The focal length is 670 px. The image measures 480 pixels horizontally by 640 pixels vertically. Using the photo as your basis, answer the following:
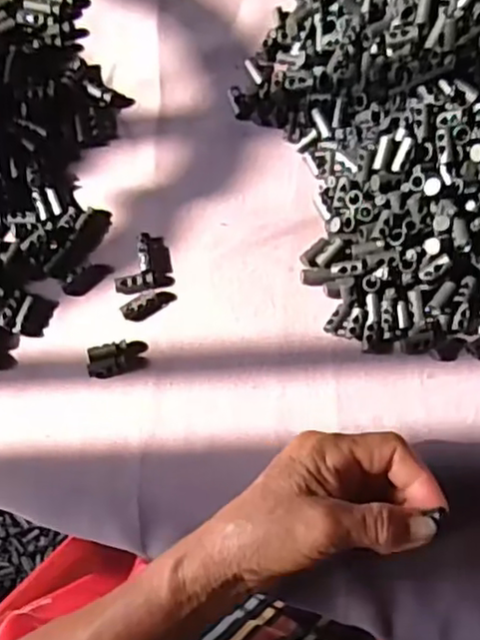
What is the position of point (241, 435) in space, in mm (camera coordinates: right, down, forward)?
(1, 70, 393)

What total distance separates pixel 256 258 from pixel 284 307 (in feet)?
0.114

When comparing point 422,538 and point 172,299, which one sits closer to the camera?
point 422,538

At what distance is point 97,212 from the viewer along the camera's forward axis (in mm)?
428

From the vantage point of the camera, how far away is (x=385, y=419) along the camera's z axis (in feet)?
1.299

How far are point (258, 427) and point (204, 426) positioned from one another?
33mm

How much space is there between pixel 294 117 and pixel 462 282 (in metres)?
0.143

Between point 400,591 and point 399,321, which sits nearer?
point 400,591

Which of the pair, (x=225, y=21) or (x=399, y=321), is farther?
(x=225, y=21)

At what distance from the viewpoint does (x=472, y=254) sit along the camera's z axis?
16.27 inches

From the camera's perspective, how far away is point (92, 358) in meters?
0.396

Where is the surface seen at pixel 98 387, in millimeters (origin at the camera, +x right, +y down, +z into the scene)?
(-86, 42, 398)

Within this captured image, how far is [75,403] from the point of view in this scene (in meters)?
0.394

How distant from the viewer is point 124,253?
42.4 centimetres

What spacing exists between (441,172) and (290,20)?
5.41 inches

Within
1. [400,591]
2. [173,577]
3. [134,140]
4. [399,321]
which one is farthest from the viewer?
[134,140]

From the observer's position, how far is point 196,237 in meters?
0.428

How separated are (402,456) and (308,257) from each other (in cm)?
14.1

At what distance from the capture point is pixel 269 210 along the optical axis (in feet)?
1.420

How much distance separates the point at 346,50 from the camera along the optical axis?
1.447 feet

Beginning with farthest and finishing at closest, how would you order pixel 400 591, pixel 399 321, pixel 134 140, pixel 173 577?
pixel 134 140 > pixel 399 321 > pixel 400 591 > pixel 173 577

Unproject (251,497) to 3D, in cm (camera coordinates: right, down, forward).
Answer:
(0.6, 8.6, 31.6)
